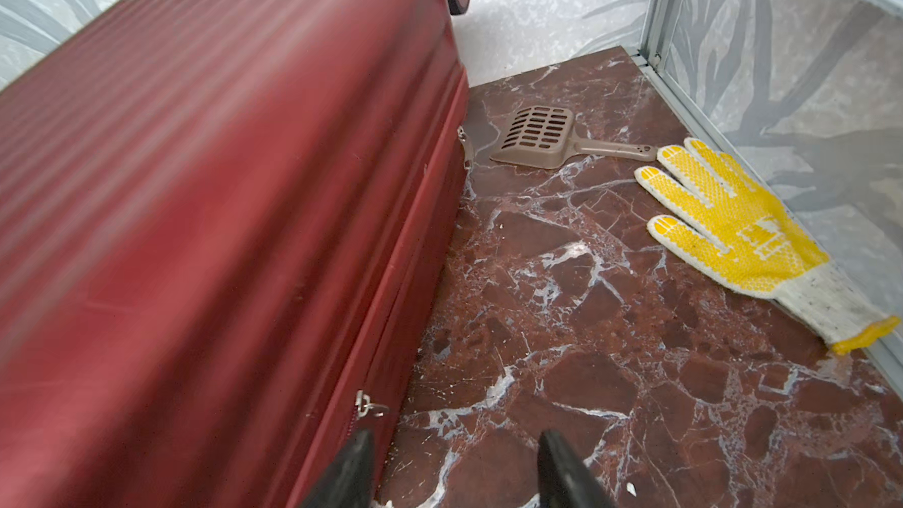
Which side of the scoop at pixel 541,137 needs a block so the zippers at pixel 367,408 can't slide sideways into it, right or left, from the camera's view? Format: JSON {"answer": "left"}
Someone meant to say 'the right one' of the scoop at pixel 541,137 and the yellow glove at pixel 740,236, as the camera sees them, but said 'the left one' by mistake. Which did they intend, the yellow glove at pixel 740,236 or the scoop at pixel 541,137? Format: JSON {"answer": "the yellow glove"}
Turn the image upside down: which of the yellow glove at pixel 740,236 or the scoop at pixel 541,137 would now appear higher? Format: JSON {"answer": "the yellow glove"}
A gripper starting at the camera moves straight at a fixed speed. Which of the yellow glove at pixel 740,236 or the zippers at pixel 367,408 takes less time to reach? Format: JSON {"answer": "the zippers"}
